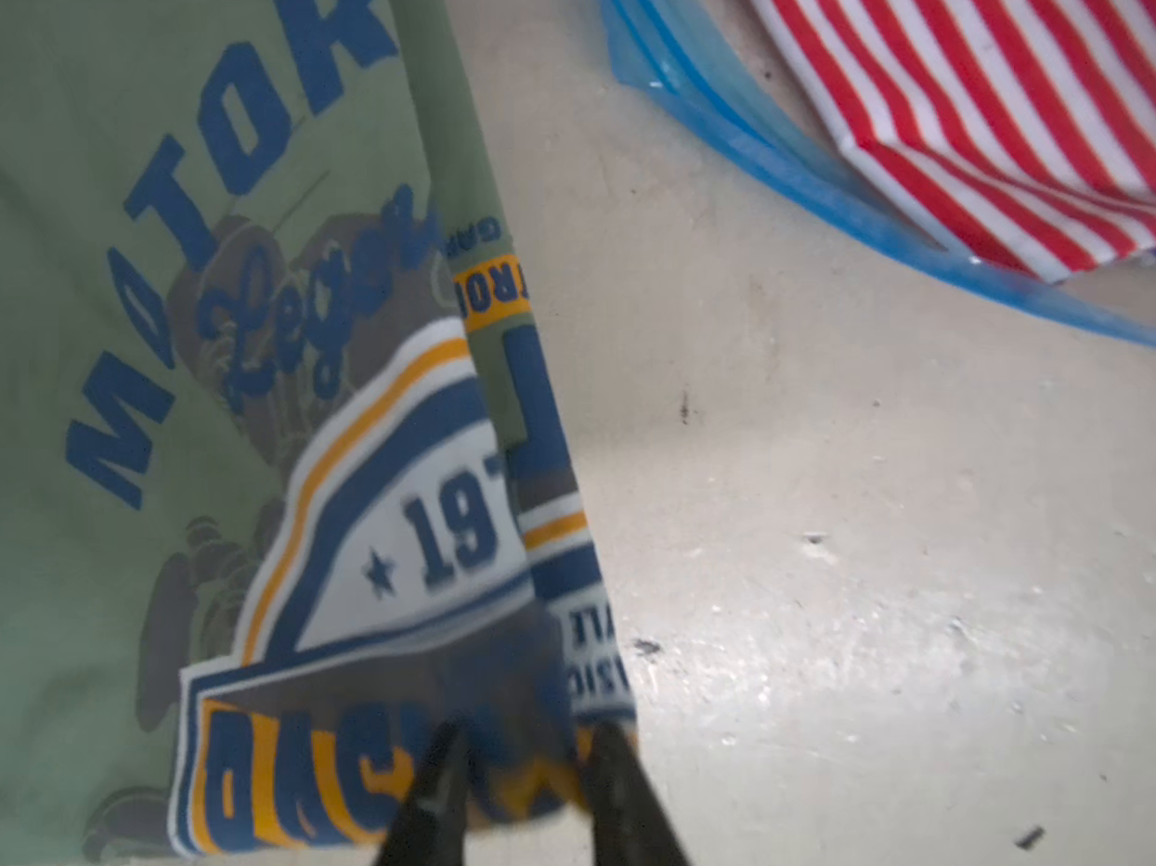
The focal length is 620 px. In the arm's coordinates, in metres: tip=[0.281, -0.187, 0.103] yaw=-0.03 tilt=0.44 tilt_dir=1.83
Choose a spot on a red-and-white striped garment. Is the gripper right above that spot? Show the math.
Red-and-white striped garment: at (1093, 49)
Where the gripper would land: (535, 746)
Offset right in the picture ≈ 0.124 m
Offset up in the picture ≈ 0.124 m
Picture right, in the arm's axes = (cos(yaw), sin(yaw)) = (cos(-0.03), sin(-0.03)) = (1.000, -0.030)
Picture up, in the arm's axes = (-sin(yaw), cos(yaw)) = (0.030, 1.000)
Move = offset right × picture right + offset up × picture up = 0.124 × (1.000, -0.030) + 0.124 × (0.030, 1.000) = (0.128, 0.120) m
Goal = tip + move = (0.281, -0.187) + (0.128, 0.120) = (0.409, -0.067) m
Length of the move = √(0.128² + 0.120²) = 0.175 m
Lined up (within 0.02 m)? 0.175 ≥ 0.02, so no
